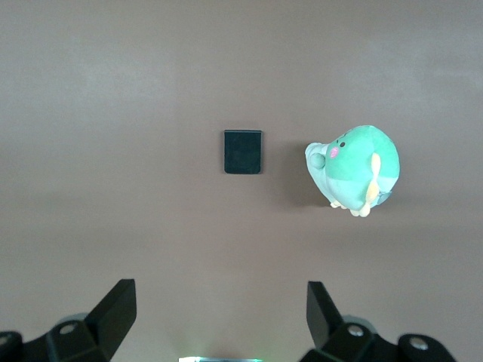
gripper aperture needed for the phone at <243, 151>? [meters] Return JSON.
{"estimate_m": 0.074}
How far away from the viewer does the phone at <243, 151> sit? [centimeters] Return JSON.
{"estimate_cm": 57.2}
